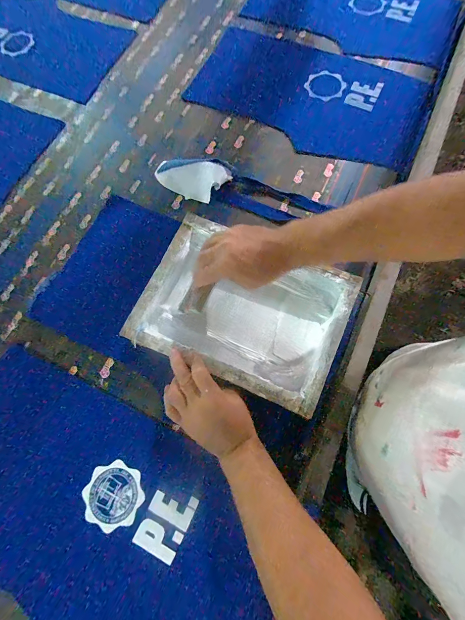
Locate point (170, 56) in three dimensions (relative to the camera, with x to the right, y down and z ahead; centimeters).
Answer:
(-15.7, -64.4, 72.1)

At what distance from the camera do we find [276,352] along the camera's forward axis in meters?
0.477

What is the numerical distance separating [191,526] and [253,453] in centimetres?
15.0

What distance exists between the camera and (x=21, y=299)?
53.3 cm

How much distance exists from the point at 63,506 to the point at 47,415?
13.4 cm

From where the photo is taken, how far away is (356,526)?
33.5 cm

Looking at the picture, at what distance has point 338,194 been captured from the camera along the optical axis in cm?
57.4

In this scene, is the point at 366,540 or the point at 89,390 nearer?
the point at 366,540

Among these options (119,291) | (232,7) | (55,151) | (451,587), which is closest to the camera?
(451,587)

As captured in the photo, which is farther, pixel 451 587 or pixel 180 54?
pixel 180 54

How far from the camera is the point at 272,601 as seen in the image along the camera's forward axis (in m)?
0.283

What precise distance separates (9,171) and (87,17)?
545 millimetres

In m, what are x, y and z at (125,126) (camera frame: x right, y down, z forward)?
(-0.249, -0.428, 0.661)

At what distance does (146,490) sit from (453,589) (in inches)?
14.36

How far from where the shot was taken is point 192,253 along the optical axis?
0.521m

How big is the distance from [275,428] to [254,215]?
389 mm

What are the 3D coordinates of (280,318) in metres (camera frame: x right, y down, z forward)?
(0.084, 0.015, 0.497)

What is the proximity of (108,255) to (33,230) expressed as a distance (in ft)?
0.616

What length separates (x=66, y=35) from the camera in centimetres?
82.6

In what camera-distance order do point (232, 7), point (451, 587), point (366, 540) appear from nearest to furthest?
point (451, 587)
point (366, 540)
point (232, 7)

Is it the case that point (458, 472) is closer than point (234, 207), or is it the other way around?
point (458, 472)

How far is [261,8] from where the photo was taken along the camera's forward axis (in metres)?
0.726

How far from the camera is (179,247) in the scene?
1.647 feet
